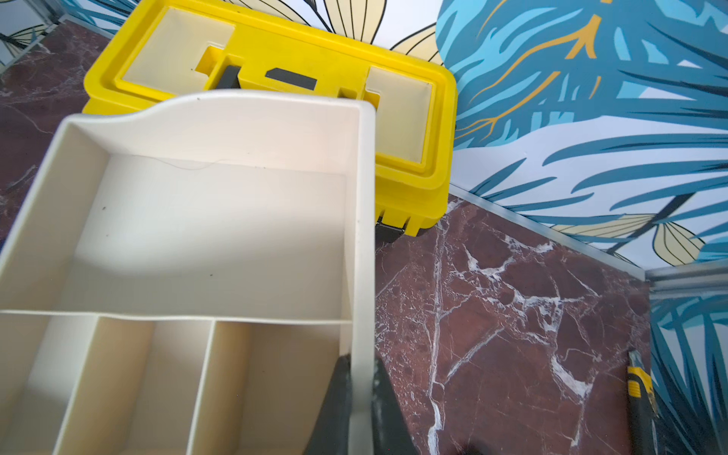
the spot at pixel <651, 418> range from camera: 13.9 in.
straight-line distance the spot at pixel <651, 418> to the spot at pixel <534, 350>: 6.4 in.
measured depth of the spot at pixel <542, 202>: 16.9 in.
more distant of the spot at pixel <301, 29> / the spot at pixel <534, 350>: The spot at pixel <534, 350>.
